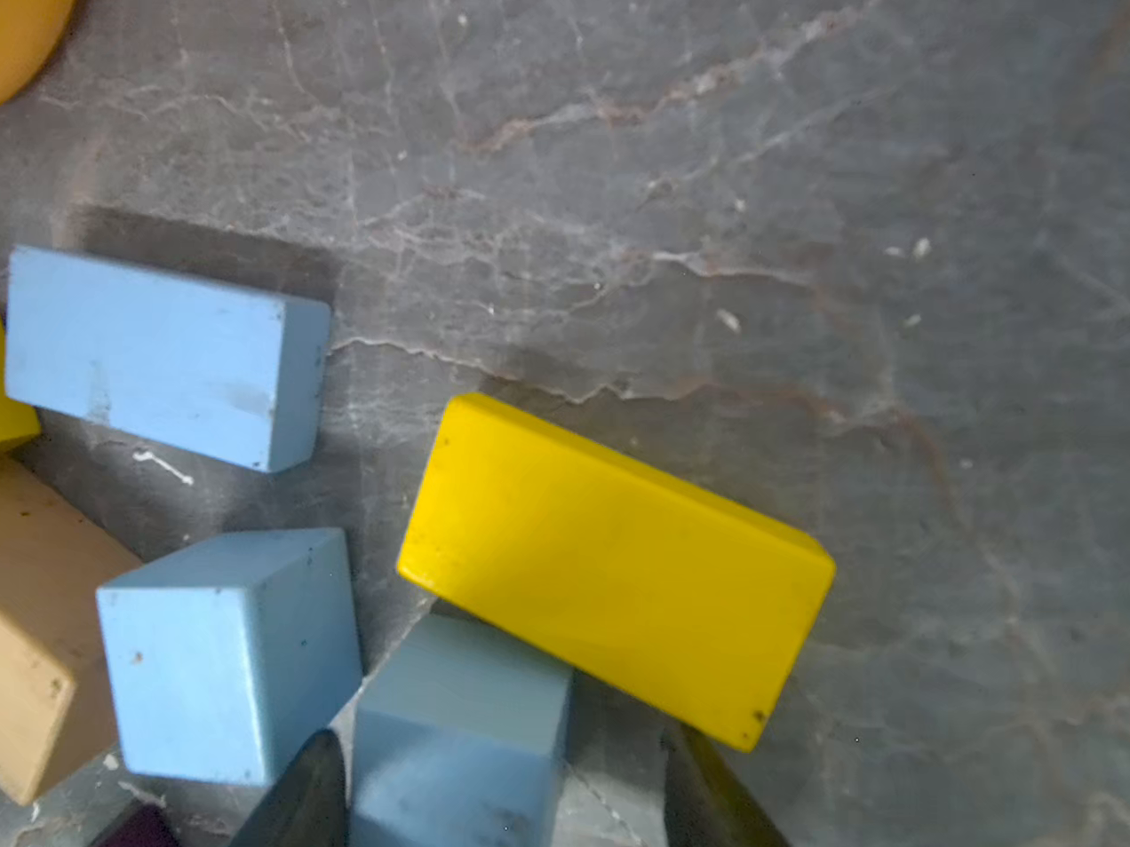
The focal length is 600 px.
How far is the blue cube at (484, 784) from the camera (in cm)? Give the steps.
Physical size ≈ 3.0 cm
Edge pixels: (352, 759), (558, 798)
Size in the image = √((558 - 352)² + (798 - 759)²) = 210 px
Depth = focal length · physical size / size in the image = 600 · 3.0 / 210 = 8.6 cm
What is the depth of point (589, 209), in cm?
9.9
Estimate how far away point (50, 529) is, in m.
0.123
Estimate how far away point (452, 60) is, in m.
0.102
